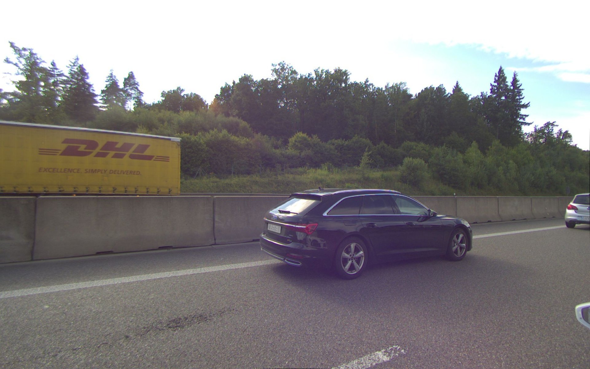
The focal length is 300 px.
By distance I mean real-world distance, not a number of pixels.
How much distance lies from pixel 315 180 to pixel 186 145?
21126 millimetres

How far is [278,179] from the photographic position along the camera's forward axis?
34277 mm

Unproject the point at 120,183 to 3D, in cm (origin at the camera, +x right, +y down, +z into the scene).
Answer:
(-924, -15, 1582)

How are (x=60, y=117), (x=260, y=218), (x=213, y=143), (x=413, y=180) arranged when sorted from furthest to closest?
(x=60, y=117) → (x=413, y=180) → (x=213, y=143) → (x=260, y=218)

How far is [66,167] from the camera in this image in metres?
14.6

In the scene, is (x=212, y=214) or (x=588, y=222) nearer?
(x=212, y=214)

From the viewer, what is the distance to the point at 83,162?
14.9 meters

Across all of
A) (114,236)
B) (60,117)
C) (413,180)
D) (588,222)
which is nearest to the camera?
(114,236)

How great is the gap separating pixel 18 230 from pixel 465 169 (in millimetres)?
59152

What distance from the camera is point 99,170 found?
15.3 metres

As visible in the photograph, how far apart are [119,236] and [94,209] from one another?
748mm

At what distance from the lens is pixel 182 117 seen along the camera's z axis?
174ft

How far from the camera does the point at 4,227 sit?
18.5 ft

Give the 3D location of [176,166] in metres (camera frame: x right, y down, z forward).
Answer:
(-6.85, -1.10, 17.21)

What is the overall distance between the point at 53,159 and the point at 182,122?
40.9m

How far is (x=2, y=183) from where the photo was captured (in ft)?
43.8

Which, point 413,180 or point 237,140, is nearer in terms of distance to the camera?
point 237,140

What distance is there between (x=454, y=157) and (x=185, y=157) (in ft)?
152

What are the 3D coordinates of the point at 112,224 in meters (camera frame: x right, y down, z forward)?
(-4.02, 0.77, 6.56)

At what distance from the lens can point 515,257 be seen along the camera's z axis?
6739mm

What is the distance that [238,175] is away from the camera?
3336 cm

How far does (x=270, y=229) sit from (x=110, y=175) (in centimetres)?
1421
